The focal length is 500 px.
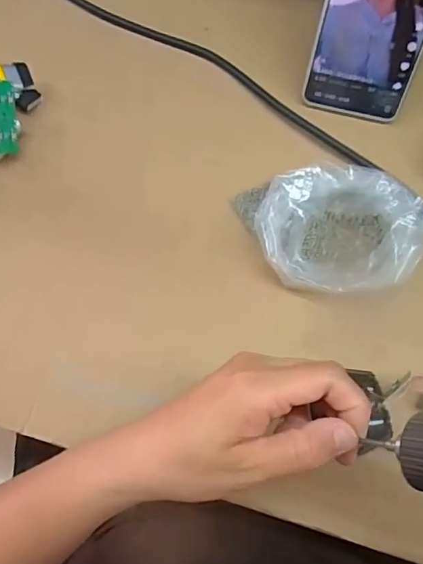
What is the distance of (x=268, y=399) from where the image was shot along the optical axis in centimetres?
23.3

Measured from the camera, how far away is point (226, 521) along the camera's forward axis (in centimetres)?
38.9

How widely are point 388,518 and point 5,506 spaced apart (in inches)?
9.94

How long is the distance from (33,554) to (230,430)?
0.15 meters

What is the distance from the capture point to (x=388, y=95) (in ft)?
1.33

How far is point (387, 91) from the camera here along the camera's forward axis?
40.3 centimetres

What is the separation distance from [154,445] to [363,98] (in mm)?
317

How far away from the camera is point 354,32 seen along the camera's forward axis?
38.6 cm

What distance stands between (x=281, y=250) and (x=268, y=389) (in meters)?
0.15

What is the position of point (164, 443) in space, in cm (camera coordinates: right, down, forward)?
(-2.4, 8.2, 24.5)

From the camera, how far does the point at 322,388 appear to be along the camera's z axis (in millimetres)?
236

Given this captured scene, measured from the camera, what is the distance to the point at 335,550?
0.40 metres

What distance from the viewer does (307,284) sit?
35.7 centimetres

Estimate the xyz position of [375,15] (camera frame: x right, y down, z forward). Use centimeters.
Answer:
(11.6, -18.8, 37.5)

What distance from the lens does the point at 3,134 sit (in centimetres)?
39.3

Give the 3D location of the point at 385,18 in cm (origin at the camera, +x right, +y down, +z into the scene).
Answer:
(12.3, -18.5, 37.5)
